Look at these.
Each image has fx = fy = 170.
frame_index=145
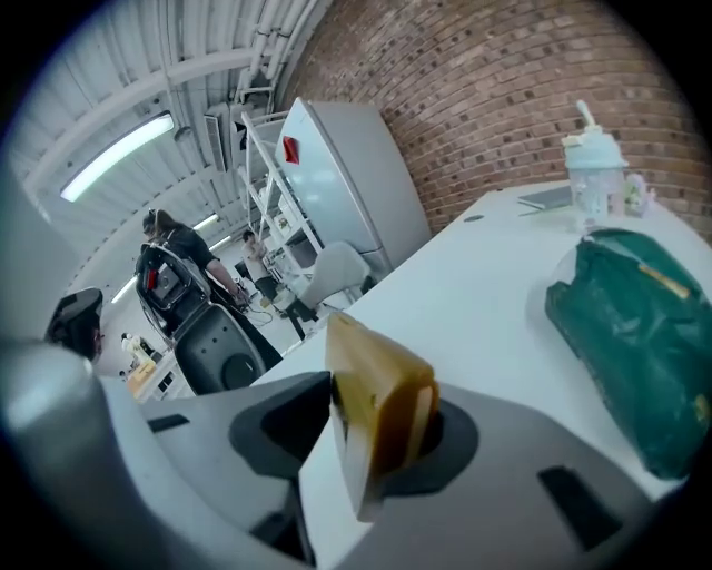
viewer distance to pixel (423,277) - 10.7in
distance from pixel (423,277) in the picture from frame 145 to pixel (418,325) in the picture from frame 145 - 4.4in
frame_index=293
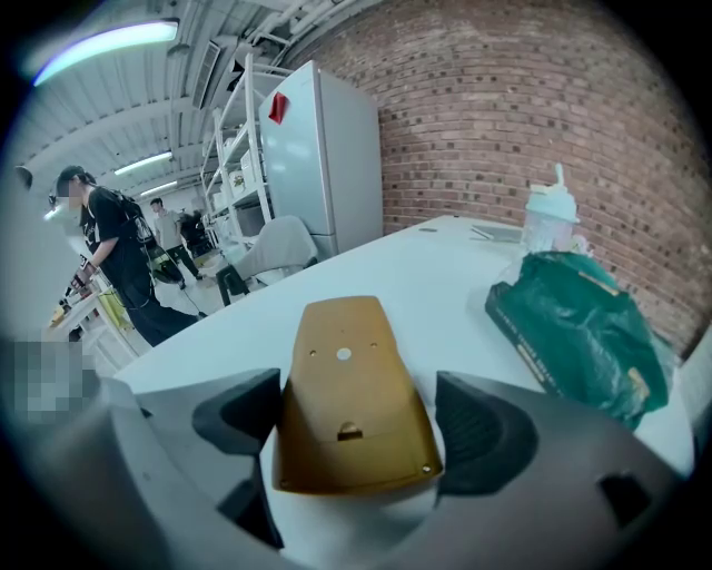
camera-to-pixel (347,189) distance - 31.5in
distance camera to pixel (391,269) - 10.2in
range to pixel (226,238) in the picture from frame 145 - 170.7in
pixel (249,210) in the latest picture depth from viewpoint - 57.7in
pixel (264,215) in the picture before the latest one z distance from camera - 72.2in
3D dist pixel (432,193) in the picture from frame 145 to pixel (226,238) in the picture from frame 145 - 225.3in
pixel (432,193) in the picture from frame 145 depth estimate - 39.0in
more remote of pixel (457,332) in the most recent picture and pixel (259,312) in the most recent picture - pixel (259,312) in the most recent picture
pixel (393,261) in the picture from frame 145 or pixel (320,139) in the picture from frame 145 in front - pixel (320,139) in the picture from frame 145
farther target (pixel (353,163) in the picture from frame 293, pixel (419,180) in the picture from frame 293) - pixel (419,180) in the picture from frame 293
